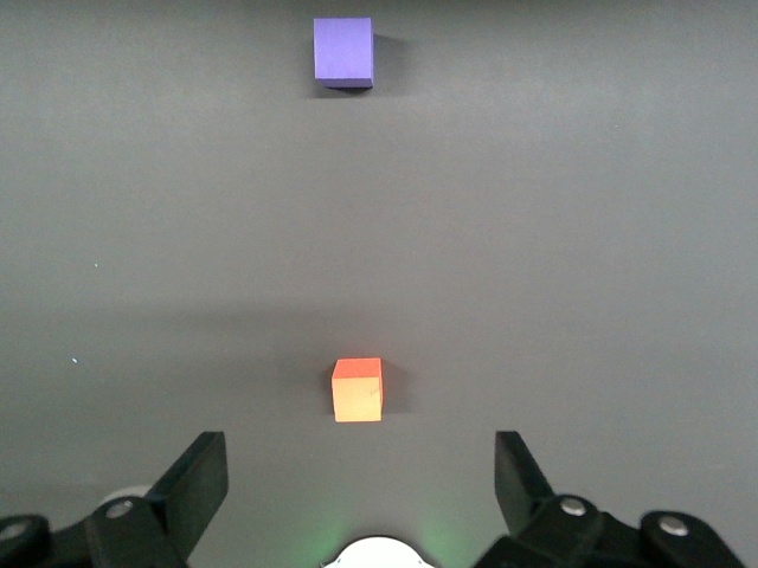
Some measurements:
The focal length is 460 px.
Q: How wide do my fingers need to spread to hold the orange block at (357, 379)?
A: I'd say 2.5 inches.
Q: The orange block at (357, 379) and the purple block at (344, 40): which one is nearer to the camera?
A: The purple block is closer to the camera.
